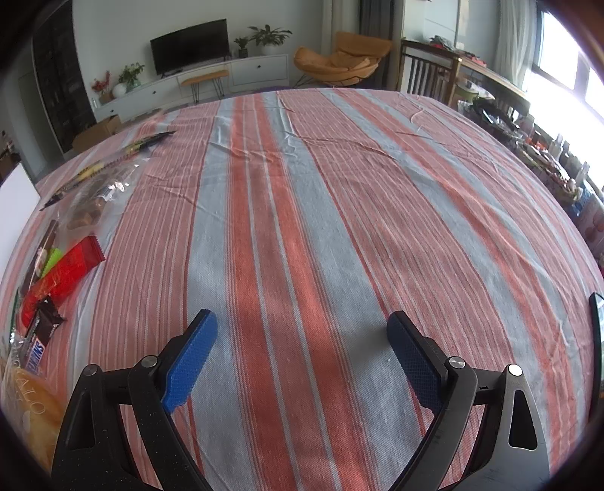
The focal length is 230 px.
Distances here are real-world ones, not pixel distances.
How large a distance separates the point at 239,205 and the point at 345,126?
18.4 centimetres

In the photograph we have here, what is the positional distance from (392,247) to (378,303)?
4.3cm

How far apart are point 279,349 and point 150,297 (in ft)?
0.291

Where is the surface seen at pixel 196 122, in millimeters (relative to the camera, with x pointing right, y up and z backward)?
(-157, 194, -294)

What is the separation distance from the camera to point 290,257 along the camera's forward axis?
0.142 m

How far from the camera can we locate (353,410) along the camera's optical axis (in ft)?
0.288

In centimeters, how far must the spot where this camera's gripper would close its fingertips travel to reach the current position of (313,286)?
1.7

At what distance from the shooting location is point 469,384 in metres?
0.052

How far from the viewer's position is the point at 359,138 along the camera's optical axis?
239mm

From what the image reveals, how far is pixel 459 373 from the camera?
0.189 feet

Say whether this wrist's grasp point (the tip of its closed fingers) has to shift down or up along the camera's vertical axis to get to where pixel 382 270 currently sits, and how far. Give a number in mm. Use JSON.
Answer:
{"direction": "up", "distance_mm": 24}

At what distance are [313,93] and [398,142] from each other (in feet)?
0.755

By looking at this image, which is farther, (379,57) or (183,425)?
(379,57)

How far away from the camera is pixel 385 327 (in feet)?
0.370

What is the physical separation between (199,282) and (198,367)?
5.9cm

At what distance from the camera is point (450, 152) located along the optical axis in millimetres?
235

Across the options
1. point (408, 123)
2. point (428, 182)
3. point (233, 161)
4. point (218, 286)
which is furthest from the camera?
point (408, 123)

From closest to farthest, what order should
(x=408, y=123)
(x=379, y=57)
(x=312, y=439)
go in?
(x=312, y=439)
(x=408, y=123)
(x=379, y=57)

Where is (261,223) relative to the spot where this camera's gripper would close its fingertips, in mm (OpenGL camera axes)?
(-28, 55, -30)

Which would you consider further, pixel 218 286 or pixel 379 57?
pixel 379 57

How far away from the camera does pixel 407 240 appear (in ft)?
0.487

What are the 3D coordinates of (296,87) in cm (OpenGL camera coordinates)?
(-3.5, 164.7, -194.2)

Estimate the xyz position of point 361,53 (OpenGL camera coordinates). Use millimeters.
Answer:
(554, 1744, -1469)

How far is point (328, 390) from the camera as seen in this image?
95 mm

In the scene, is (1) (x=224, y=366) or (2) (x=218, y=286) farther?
(2) (x=218, y=286)

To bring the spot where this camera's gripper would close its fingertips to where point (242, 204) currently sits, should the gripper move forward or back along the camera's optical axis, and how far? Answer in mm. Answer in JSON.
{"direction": "forward", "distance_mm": 42}

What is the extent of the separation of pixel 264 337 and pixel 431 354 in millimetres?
79
